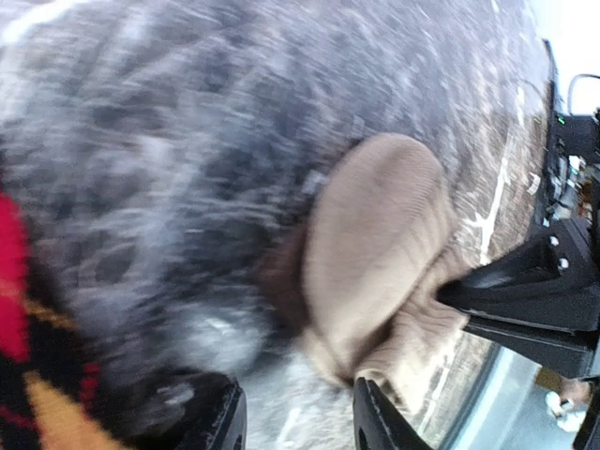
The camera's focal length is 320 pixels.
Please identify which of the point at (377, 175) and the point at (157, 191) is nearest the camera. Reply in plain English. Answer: Between the point at (377, 175) and the point at (157, 191), the lens is nearest to the point at (157, 191).
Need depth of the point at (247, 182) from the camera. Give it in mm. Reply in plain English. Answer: The point at (247, 182) is at a depth of 90mm.
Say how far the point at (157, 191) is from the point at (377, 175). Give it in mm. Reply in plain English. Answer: As the crow flies, the point at (157, 191) to the point at (377, 175) is 72mm.
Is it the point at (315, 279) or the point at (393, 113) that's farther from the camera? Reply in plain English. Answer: When the point at (315, 279) and the point at (393, 113) are compared by camera distance, the farther is the point at (393, 113).
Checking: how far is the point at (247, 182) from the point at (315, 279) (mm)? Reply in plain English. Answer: As the crow flies, the point at (247, 182) to the point at (315, 279) is 36mm.
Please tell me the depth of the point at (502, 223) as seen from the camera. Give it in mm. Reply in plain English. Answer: The point at (502, 223) sits 219mm from the camera.
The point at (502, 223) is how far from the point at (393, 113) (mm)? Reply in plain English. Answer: The actual distance between the point at (393, 113) and the point at (502, 223) is close to 163mm.
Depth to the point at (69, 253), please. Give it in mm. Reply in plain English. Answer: The camera is separated from the point at (69, 253) by 64mm.
